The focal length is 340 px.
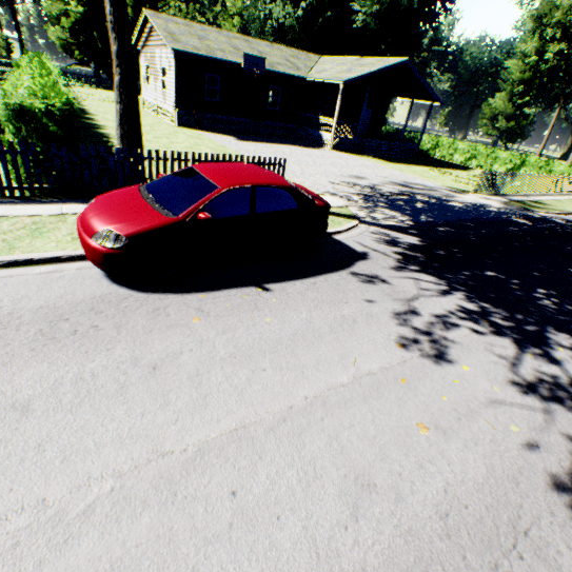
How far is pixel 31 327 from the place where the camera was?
4456mm

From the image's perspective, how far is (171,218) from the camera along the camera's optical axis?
18.3 feet

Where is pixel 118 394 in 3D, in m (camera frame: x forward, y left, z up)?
(3.72, 1.82, -1.18)

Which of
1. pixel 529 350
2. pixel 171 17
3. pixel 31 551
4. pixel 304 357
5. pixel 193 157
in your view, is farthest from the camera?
pixel 171 17

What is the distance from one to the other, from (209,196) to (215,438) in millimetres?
3986

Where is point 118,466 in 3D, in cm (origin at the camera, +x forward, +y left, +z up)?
(306, 149, -161)

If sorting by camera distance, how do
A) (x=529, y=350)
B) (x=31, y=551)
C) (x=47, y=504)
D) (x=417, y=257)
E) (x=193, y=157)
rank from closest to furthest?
1. (x=31, y=551)
2. (x=47, y=504)
3. (x=529, y=350)
4. (x=417, y=257)
5. (x=193, y=157)

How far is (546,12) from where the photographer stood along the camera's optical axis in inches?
1074

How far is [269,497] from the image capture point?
9.80 ft

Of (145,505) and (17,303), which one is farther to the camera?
(17,303)

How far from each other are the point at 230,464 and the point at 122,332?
242cm

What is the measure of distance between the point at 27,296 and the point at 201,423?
3.47m

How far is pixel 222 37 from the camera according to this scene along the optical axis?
1003 inches

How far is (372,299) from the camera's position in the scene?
6.37 meters

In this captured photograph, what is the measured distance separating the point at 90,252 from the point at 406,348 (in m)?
5.19

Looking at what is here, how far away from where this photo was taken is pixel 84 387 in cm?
375

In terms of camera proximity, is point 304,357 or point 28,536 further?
point 304,357

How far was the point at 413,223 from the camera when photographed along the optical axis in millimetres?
11264

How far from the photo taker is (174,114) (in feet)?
77.3

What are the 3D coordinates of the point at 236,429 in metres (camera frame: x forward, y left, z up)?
(3.54, 0.51, -1.50)

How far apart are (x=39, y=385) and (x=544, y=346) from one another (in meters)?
7.48

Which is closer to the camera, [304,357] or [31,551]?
[31,551]

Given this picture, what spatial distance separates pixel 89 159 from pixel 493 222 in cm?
1547
